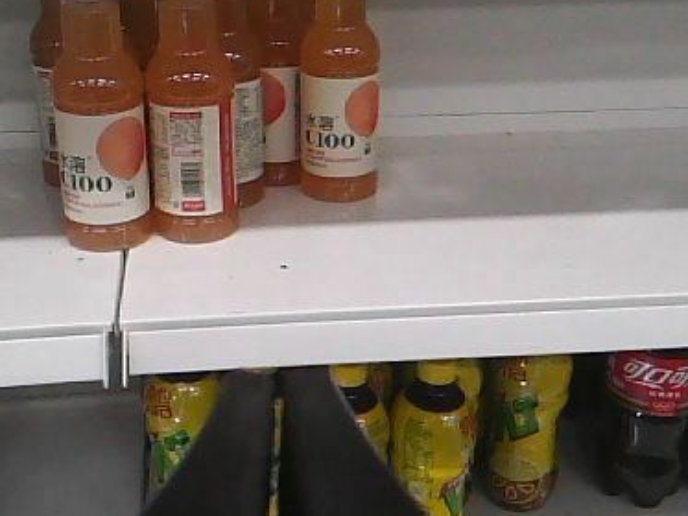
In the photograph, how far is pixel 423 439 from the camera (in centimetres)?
71.3

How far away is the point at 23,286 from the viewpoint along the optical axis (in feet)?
1.97

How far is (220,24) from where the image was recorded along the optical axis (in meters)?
0.64

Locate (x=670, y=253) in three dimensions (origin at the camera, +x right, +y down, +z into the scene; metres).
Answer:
(0.233, -0.004, 0.678)

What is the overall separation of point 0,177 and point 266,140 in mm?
235

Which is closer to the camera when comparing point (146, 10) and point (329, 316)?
point (329, 316)

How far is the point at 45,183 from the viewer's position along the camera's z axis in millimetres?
760

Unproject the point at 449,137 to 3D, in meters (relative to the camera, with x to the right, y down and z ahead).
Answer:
(0.102, -0.118, 0.891)

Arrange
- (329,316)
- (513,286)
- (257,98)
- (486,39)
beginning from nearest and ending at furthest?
(329,316) < (513,286) < (257,98) < (486,39)

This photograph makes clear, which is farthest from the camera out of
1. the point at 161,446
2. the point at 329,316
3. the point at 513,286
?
the point at 161,446

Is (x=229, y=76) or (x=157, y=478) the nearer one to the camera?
(x=229, y=76)

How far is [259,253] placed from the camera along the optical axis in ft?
2.15

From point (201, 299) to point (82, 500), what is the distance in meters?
0.36

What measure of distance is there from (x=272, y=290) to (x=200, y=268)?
0.197ft

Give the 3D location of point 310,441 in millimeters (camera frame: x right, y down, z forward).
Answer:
(-4, 19, 96)

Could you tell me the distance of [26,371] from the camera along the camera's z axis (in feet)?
1.81

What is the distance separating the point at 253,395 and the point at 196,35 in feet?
1.78

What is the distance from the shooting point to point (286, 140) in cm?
75.5

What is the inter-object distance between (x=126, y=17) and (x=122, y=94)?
63 millimetres

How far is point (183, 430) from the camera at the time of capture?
2.426 ft

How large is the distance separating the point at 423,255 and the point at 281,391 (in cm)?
55.3

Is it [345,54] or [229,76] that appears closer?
[229,76]

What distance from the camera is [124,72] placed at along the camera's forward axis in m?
0.61
